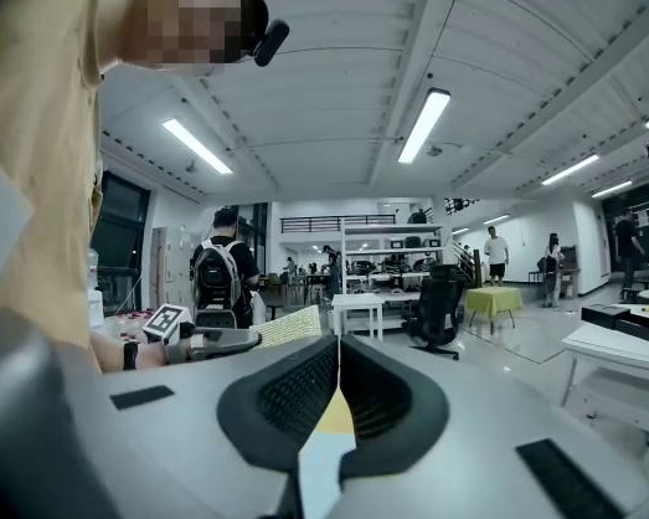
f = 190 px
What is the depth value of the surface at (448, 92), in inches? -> 41.3 in
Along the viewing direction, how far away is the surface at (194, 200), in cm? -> 389.7 cm
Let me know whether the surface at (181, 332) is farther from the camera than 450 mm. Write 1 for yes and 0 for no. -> 0
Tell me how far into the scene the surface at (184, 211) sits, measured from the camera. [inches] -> 143.3 in
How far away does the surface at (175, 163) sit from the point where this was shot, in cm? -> 270.4 cm
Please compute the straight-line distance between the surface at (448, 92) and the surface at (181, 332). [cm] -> 214.7 cm
